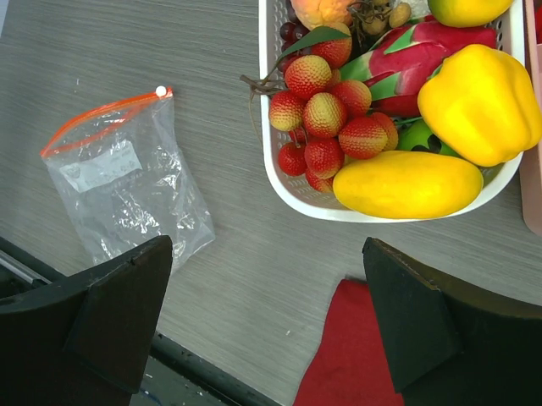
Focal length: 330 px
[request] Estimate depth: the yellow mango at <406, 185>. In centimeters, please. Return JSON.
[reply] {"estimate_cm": 26.3}
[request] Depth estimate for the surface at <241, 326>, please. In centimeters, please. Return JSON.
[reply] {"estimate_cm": 46.2}
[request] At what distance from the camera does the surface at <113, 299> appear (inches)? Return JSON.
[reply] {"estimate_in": 3.7}
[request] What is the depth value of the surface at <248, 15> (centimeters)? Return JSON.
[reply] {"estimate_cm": 46.8}
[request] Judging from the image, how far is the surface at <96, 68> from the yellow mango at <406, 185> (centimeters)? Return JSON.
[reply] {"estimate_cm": 55.5}
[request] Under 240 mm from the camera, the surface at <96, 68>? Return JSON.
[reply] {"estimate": false}
